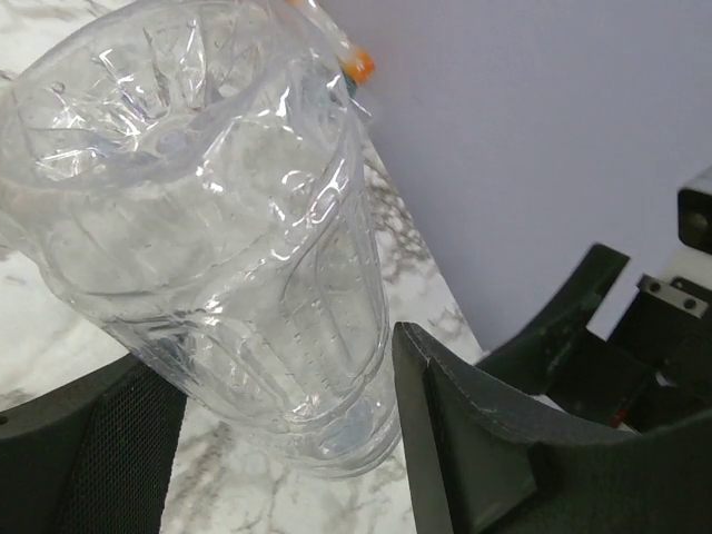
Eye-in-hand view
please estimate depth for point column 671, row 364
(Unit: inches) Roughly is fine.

10

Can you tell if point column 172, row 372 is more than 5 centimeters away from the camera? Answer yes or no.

yes

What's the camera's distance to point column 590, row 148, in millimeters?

639

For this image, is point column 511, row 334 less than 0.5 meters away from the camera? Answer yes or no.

no

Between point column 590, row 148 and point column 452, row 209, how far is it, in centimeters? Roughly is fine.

20

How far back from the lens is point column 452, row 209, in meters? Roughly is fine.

0.76

